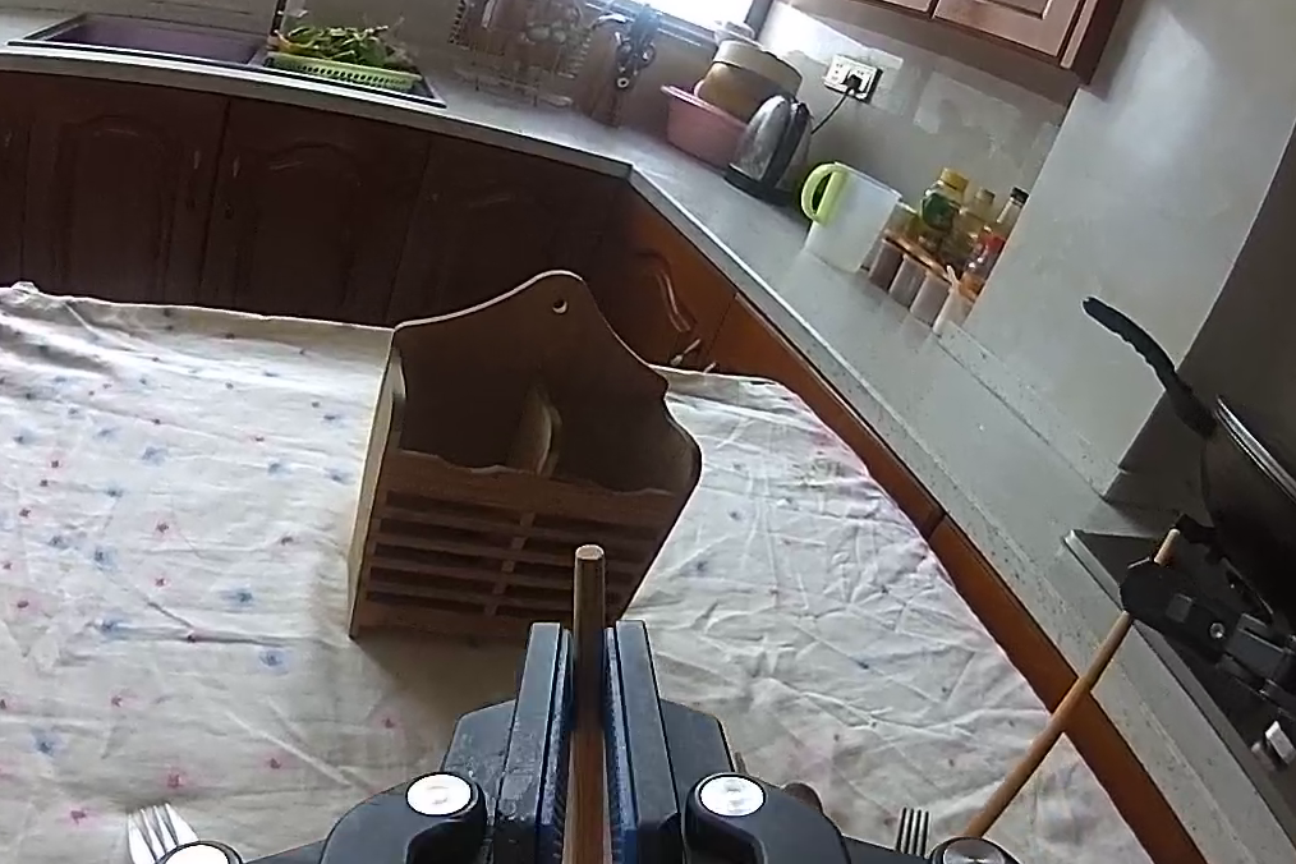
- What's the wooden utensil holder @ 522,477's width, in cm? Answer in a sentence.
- The true width of the wooden utensil holder @ 522,477 is 15.5 centimeters.
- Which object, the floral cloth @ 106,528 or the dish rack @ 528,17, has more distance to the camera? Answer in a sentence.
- Looking at the floral cloth @ 106,528 and the dish rack @ 528,17, the one further back is the dish rack.
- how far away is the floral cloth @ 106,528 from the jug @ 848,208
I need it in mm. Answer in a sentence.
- In the real scene, the jug @ 848,208 and the floral cloth @ 106,528 are separated by 1179 millimeters, point to point.
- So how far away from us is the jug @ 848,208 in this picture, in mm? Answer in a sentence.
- Relative to the camera, the jug @ 848,208 sits at a depth of 1212 millimeters.
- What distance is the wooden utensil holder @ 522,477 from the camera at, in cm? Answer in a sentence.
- The distance between the lens and the wooden utensil holder @ 522,477 is 34.6 centimeters.
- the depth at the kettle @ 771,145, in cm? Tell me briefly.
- The depth of the kettle @ 771,145 is 149.0 centimeters.
